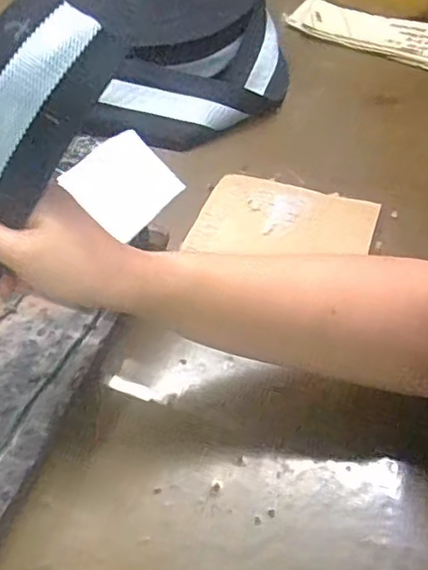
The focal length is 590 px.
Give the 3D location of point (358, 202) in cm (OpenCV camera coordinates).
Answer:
(14.1, -8.0, 56.7)

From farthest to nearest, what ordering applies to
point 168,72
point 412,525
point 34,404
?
point 168,72, point 34,404, point 412,525

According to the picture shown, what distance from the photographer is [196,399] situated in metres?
0.44

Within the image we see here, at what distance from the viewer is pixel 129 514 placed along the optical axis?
0.40 metres

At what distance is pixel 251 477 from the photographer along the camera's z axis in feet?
1.33

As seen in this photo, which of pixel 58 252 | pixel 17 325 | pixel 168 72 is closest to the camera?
pixel 58 252

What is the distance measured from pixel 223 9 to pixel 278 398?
53.2 centimetres

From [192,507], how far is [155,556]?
0.04 metres

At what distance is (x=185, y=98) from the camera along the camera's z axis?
24.77 inches

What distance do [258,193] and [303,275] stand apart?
0.22 m

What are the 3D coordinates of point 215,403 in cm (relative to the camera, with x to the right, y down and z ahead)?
(0.1, 8.7, 43.8)

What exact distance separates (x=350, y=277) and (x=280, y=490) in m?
0.15

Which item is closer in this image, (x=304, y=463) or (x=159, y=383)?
(x=304, y=463)

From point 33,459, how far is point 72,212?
0.16 m

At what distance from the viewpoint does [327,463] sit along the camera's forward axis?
0.41 metres

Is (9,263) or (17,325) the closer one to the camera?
(9,263)

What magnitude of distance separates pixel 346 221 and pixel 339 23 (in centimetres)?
37.9

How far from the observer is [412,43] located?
0.75m

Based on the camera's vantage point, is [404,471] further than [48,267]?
Yes

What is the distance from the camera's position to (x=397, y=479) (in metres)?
0.40

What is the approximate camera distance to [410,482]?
1.295ft

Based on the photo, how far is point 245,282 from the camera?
1.205ft

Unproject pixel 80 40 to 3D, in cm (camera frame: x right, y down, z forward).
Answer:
(-7.3, -13.4, 32.0)
